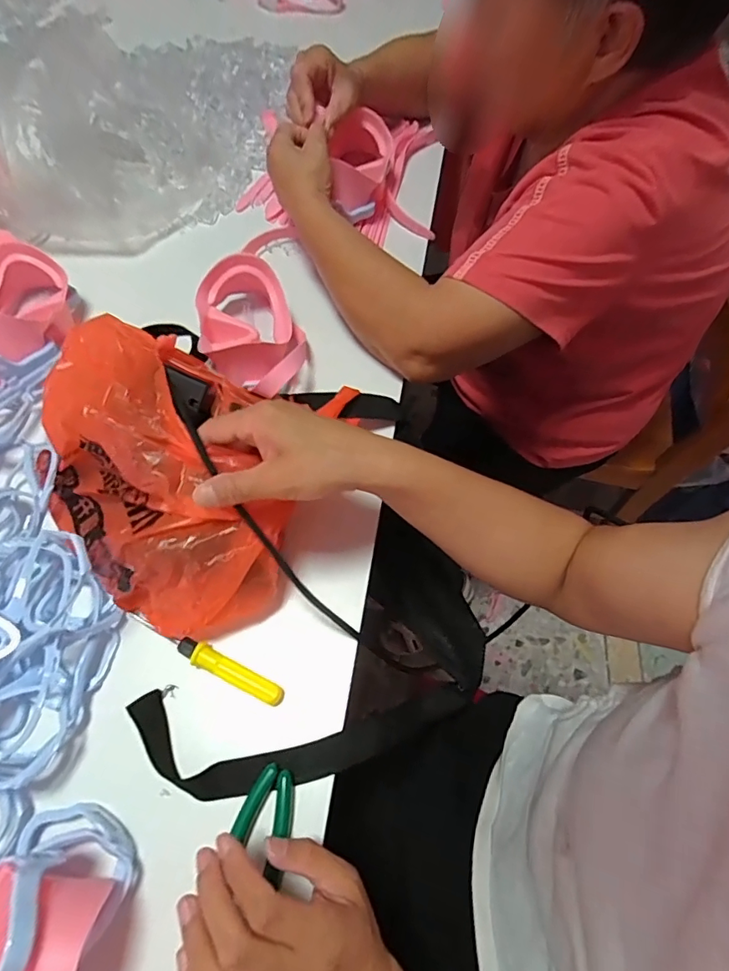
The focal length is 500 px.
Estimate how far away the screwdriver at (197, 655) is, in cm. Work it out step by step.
Edges: (129, 616), (284, 698)
Real size across the line of sight ≈ 13.3 cm
Apparent size = sqrt((284 - 129)^2 + (698 - 616)^2) = 175 px
Depth = focal length * real size / apparent size = 500 * 13.3 / 175 = 38.0 cm
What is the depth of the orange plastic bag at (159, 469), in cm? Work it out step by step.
Edges: (140, 329), (175, 640)
Real size across the line of sight ≈ 23.8 cm
Apparent size = sqrt((175 - 140)^2 + (640 - 329)^2) = 313 px
Depth = focal length * real size / apparent size = 500 * 23.8 / 313 = 38.0 cm
